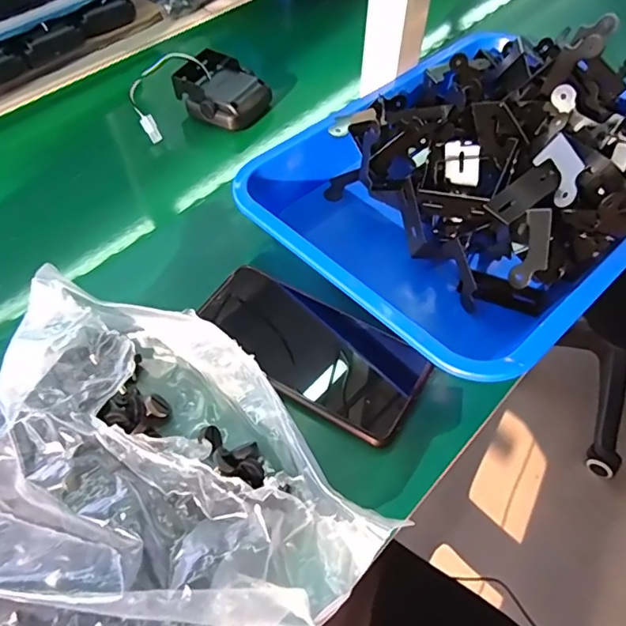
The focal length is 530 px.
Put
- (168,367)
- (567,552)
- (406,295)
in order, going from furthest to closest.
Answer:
(567,552) > (406,295) > (168,367)

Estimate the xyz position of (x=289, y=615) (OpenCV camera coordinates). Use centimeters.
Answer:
(-1.0, 13.2, 23.1)

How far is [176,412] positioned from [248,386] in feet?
0.167

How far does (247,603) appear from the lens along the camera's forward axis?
230 millimetres

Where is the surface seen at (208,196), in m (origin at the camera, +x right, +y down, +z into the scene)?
(-0.092, -0.102, 0.463)

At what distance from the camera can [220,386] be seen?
0.353 meters

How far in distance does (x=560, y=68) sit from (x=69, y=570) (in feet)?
1.514

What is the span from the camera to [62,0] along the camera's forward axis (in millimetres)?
556

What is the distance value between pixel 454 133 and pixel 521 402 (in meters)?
0.889

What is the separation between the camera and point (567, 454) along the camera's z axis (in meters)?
1.109

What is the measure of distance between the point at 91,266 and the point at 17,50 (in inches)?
11.14

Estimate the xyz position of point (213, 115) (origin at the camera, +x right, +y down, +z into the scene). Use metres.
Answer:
(-0.098, -0.194, 0.521)

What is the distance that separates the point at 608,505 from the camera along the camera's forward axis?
3.455 feet

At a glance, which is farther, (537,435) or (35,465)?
(537,435)

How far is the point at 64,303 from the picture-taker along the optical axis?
1.029 ft

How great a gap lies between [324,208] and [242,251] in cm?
8.3

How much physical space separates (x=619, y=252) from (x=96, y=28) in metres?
0.577

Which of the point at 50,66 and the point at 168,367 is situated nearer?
the point at 168,367

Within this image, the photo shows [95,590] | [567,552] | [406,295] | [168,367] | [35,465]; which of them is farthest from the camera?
[567,552]

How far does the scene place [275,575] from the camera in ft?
0.902

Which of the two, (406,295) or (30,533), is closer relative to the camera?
(30,533)

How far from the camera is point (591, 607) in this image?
94.3cm

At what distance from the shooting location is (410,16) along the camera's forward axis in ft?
1.538
